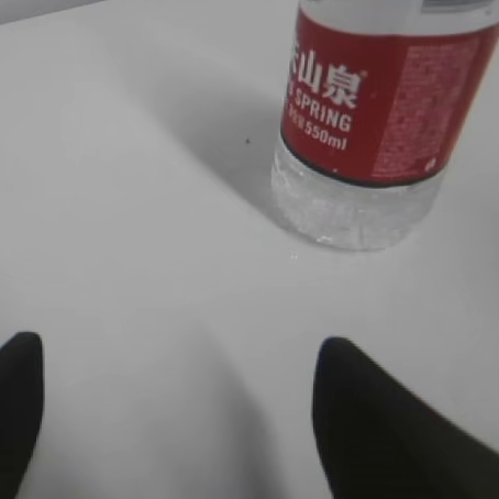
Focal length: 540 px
Is the fingertip distance to the bottle seen at (x=377, y=114) shorter than 100 millimetres? Return a boolean.

true

